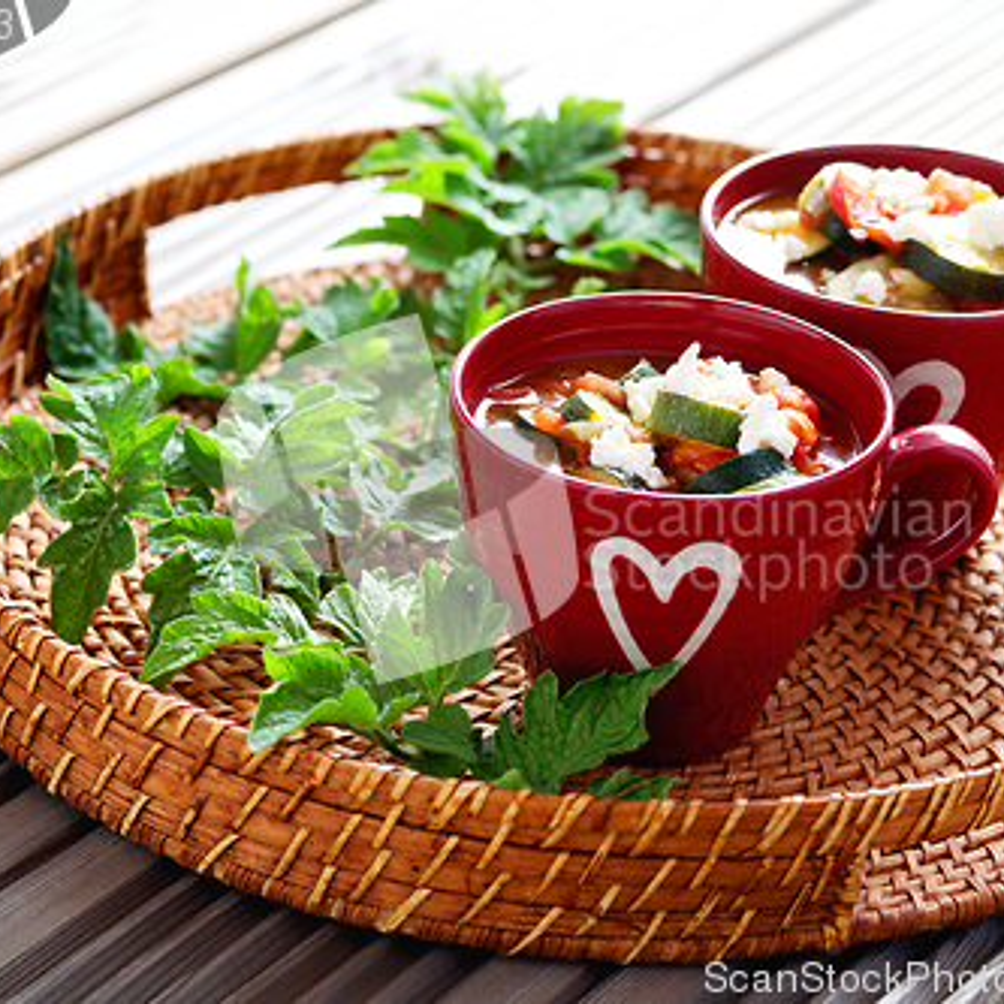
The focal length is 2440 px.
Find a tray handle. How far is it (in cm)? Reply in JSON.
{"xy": [182, 197], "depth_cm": 85.8}
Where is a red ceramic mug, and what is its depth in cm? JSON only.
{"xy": [697, 541], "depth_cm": 62.4}
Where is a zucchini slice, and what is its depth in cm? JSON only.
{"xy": [963, 266], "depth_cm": 72.1}
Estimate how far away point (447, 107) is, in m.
0.91
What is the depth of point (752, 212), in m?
0.79
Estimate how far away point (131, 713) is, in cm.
63.2
